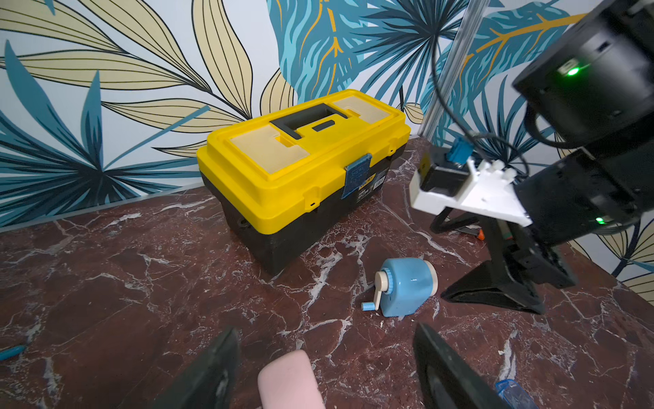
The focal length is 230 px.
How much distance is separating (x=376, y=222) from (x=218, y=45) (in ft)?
1.407

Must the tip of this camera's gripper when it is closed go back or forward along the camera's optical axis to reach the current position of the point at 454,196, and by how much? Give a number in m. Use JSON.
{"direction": "forward", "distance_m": 0.094}

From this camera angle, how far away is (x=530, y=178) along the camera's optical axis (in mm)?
203

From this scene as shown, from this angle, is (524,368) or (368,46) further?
(368,46)

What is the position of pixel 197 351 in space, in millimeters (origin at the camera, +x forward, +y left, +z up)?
(298, 168, -181)

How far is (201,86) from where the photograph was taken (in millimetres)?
423

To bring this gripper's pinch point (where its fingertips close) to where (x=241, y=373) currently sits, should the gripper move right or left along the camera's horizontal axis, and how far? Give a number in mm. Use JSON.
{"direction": "left", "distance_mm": 107}

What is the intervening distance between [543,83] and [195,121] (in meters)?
0.508

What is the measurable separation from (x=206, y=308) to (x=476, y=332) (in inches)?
16.27

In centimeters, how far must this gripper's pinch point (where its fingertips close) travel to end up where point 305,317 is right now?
27.3

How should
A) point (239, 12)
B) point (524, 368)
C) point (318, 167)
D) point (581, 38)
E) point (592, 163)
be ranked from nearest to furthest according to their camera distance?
1. point (581, 38)
2. point (592, 163)
3. point (318, 167)
4. point (524, 368)
5. point (239, 12)

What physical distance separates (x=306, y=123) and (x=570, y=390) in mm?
528

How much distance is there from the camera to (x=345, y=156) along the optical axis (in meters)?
0.338

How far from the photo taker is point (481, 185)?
20.4 cm

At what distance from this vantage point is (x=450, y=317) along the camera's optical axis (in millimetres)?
371

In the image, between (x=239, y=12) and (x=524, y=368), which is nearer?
(x=524, y=368)

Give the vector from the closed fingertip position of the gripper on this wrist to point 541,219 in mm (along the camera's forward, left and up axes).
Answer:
(92, -176, 38)

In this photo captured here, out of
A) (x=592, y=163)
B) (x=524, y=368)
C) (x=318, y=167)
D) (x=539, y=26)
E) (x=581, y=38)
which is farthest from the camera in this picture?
(x=539, y=26)

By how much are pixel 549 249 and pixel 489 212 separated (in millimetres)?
59

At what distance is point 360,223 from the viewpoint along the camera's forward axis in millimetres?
483

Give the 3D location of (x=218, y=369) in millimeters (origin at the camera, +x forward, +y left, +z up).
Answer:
(77, 37, -53)

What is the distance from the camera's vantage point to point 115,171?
0.435 metres

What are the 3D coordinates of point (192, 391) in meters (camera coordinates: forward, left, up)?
(0.063, 0.037, -0.049)

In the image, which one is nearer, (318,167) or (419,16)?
(318,167)

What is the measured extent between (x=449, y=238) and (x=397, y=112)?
10.51 inches

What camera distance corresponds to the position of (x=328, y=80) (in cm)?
54.3

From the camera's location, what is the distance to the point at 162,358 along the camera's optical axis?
28.9 centimetres
